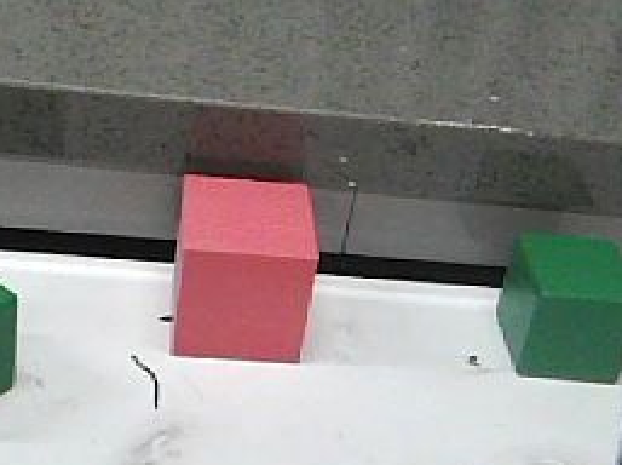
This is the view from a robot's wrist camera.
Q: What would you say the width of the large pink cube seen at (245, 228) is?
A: roughly 5.9cm
